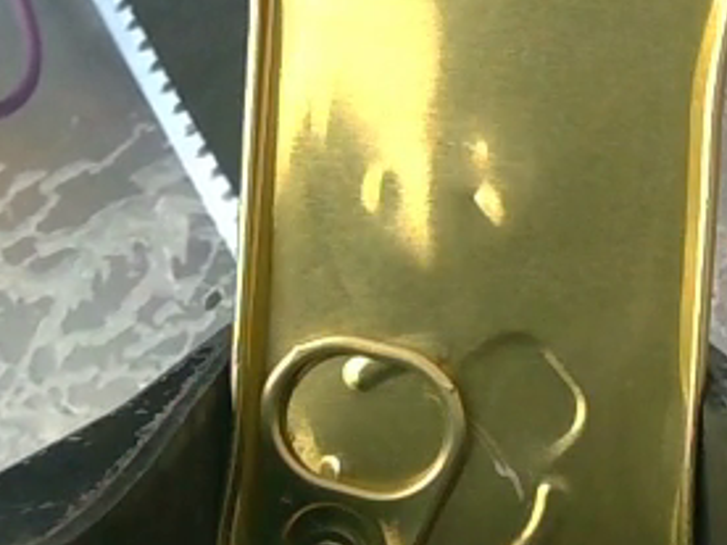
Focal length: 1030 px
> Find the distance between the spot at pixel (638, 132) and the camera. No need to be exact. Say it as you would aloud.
one hundred eleven millimetres
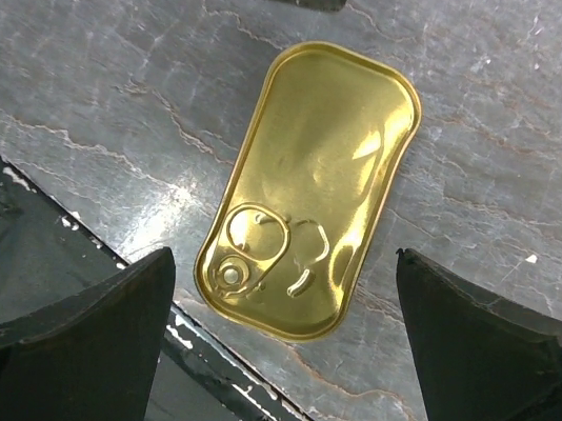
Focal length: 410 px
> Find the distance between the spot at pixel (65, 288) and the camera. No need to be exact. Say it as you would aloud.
one hundred ninety-one millimetres
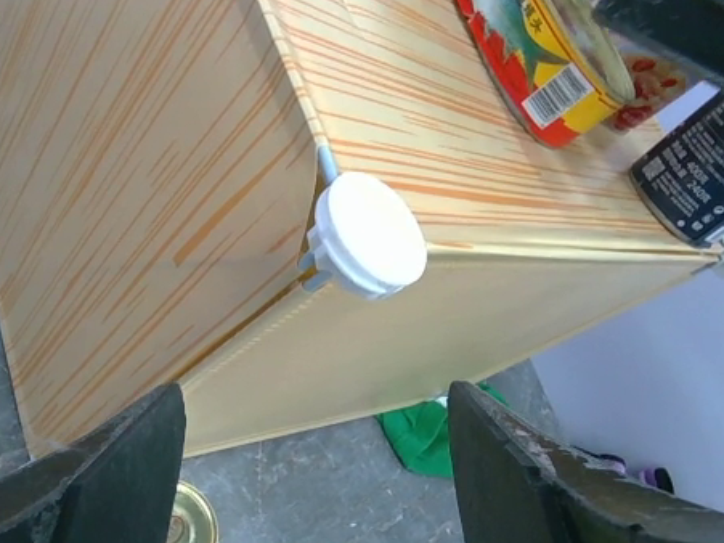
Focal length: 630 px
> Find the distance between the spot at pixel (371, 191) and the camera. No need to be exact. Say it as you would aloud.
one hundred eighty millimetres
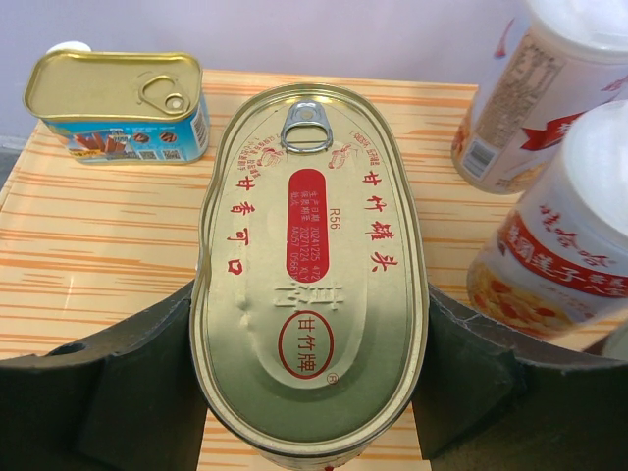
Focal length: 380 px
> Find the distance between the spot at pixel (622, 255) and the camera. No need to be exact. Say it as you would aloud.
one hundred twenty-five millimetres
